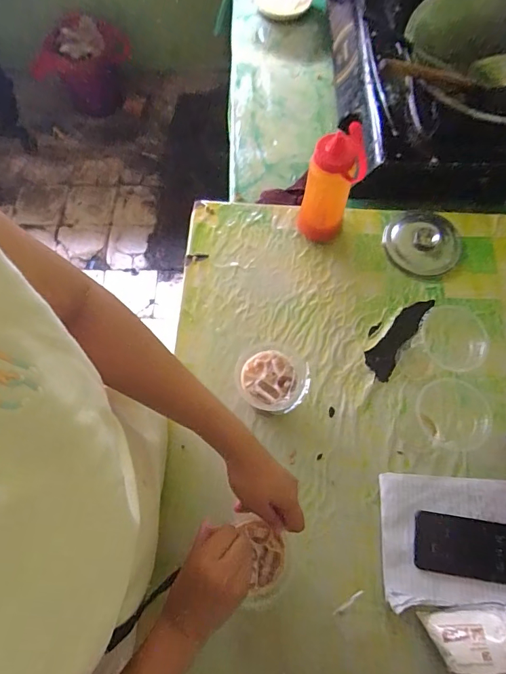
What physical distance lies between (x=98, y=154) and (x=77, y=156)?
90mm

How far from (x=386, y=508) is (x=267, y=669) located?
25.5 centimetres

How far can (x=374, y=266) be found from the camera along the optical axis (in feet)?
2.382

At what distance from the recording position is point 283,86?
1002 mm

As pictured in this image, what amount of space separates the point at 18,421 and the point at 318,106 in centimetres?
99.3

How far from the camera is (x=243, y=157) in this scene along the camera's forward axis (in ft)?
2.971

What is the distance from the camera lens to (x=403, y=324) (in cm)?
67.0

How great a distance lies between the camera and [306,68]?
3.413 ft

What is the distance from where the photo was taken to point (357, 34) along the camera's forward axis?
0.938m

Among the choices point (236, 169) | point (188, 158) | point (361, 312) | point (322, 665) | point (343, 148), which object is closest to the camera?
point (322, 665)

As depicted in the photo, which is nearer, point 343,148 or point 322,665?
point 322,665

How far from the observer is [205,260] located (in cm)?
71.9

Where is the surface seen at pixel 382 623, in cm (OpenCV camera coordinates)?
(16.8, 37.1, 51.8)

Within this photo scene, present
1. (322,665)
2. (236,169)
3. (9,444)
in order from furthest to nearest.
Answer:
(236,169) > (322,665) > (9,444)

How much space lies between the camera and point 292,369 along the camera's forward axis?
540mm

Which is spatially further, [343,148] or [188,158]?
[188,158]

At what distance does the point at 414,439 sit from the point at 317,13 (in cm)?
104.6

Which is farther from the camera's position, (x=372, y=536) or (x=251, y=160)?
(x=251, y=160)

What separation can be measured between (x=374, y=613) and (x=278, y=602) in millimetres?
124

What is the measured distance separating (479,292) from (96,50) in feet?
5.954

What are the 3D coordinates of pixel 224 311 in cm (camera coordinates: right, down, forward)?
(-4.6, -4.2, 68.1)

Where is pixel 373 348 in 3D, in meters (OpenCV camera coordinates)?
(0.193, 0.018, 0.655)

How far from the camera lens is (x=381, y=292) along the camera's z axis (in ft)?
2.300
